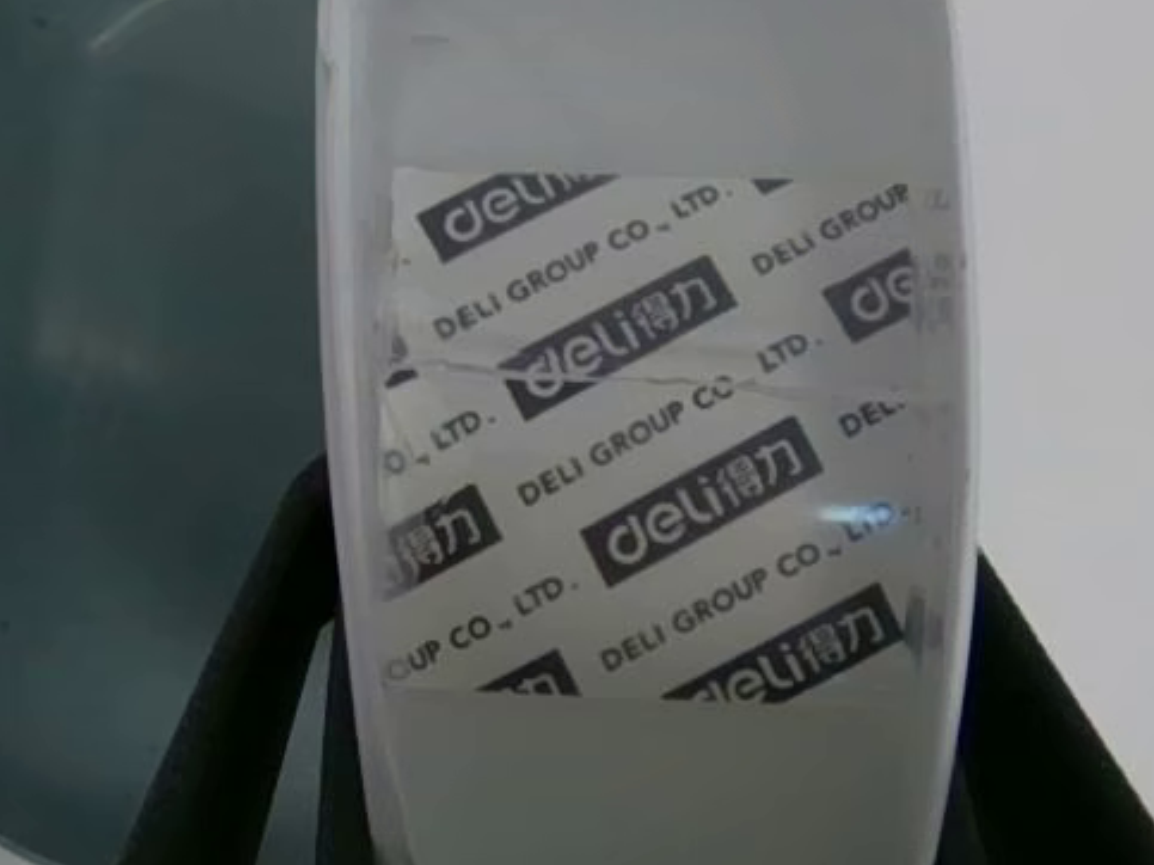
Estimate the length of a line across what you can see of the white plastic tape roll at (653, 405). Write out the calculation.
Actual size ≈ 3.2 cm
Edges: (338, 509), (973, 494)
Apparent size = √((973 - 338)² + (509 - 494)²) = 635 px
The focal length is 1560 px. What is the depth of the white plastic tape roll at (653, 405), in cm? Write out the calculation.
Depth = focal length × actual size / apparent size = 1560 × 3.2 / 635 = 7.9 cm
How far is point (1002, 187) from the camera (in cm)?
23.7
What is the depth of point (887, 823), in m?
0.081
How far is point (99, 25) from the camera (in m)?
0.196
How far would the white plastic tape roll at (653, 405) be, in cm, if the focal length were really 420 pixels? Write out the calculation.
Depth = focal length × actual size / apparent size = 420 × 3.2 / 635 = 2.1 cm
